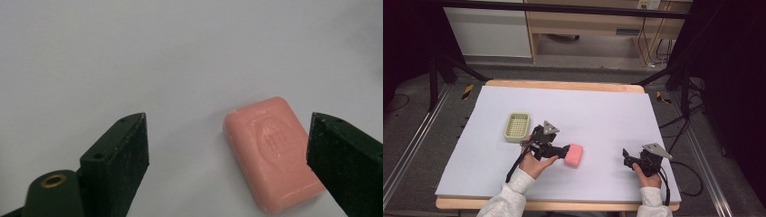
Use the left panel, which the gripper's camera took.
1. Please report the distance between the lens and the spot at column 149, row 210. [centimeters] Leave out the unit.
16.7
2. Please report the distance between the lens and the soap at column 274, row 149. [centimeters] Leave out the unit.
16.1
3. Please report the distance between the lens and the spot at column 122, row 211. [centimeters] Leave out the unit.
7.5
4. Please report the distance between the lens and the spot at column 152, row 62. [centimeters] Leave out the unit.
23.5
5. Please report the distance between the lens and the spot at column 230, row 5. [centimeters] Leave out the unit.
28.0
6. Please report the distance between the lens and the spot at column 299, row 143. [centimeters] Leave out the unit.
16.3
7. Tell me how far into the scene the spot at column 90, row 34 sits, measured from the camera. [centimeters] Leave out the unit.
25.5
